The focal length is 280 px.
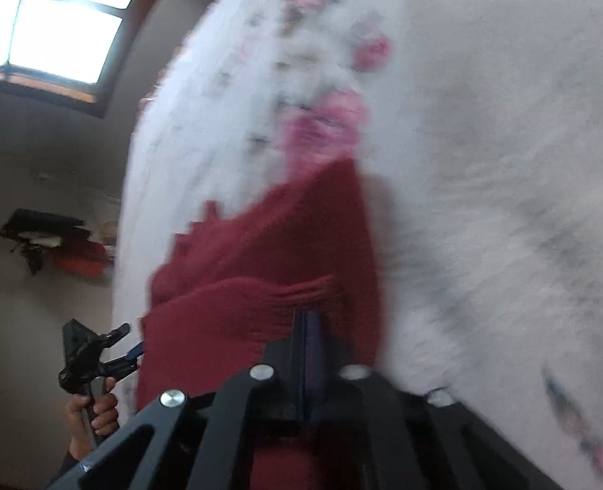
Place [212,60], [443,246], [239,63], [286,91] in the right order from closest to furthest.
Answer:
[443,246] → [286,91] → [239,63] → [212,60]

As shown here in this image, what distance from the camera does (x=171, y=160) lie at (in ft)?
1.80

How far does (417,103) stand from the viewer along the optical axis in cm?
13.1

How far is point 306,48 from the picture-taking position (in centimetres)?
24.1

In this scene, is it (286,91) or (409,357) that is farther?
(286,91)

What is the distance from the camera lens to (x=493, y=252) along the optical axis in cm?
9.5

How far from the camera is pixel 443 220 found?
115 millimetres

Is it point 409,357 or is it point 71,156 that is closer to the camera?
point 409,357

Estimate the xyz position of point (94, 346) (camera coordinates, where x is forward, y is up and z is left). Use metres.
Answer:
(0.384, -0.178, 0.371)

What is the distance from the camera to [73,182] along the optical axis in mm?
1942

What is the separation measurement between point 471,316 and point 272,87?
299 mm

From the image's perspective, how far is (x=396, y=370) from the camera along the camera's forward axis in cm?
11.7

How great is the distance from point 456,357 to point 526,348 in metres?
0.03

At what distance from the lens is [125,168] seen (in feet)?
6.82

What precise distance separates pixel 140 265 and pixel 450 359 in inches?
25.85

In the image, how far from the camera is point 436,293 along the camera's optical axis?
0.366 ft

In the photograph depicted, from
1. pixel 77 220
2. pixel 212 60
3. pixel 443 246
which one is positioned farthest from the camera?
pixel 77 220

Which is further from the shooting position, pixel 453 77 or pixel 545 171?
pixel 453 77

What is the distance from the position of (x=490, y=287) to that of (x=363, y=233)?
65 mm

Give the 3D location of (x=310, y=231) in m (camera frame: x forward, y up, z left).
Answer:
(0.143, 0.007, -0.005)

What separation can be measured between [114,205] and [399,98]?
2790mm

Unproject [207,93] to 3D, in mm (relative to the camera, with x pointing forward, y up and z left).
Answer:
(492, 304, 191)

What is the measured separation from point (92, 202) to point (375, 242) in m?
2.77
